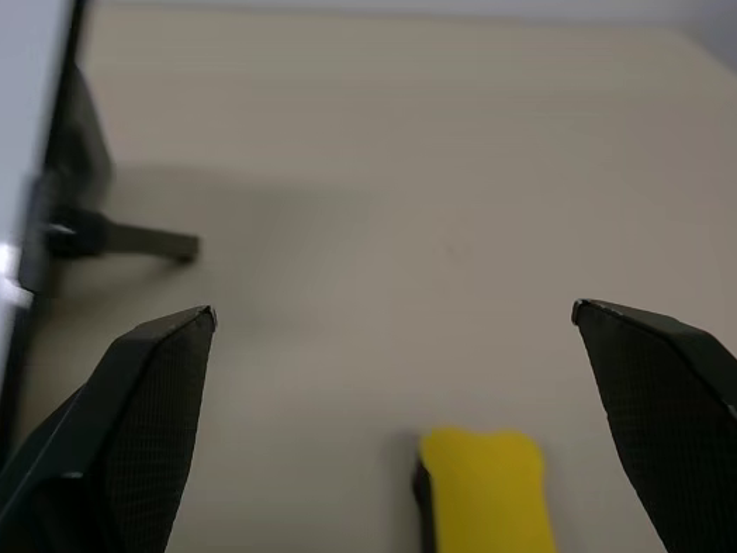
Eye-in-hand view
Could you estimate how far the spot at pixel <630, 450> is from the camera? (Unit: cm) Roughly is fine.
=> 9 centimetres
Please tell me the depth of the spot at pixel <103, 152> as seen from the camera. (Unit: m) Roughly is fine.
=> 0.26 metres
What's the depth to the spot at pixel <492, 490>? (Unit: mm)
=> 174 millimetres
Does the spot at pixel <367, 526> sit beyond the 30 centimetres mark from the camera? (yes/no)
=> no
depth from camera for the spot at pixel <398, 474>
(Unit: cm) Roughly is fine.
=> 19 centimetres
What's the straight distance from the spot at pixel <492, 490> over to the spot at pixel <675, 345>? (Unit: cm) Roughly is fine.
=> 11 centimetres
